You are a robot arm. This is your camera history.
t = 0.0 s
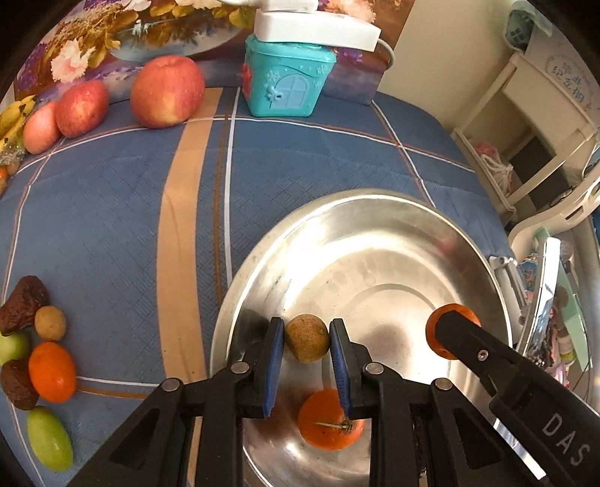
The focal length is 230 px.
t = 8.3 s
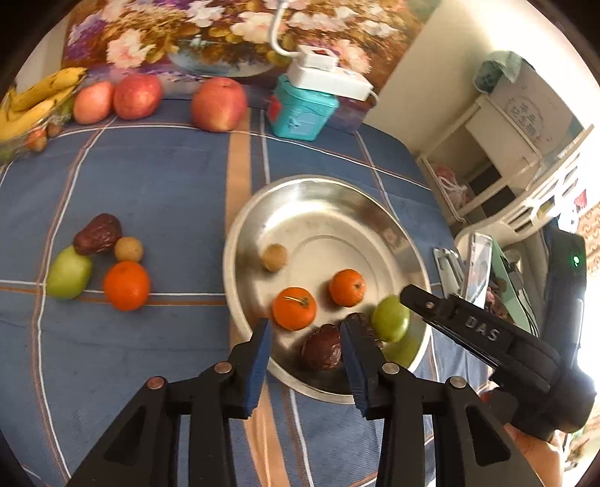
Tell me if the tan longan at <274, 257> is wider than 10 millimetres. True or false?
true
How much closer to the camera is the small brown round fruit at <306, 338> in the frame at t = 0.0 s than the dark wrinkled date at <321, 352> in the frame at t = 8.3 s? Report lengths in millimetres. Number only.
60
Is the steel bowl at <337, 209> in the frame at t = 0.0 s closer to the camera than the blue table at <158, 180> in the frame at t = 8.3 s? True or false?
true
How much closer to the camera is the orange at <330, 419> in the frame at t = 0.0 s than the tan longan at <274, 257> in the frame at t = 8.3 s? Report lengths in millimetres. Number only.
107
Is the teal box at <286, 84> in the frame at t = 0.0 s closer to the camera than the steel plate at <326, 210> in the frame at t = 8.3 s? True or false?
true
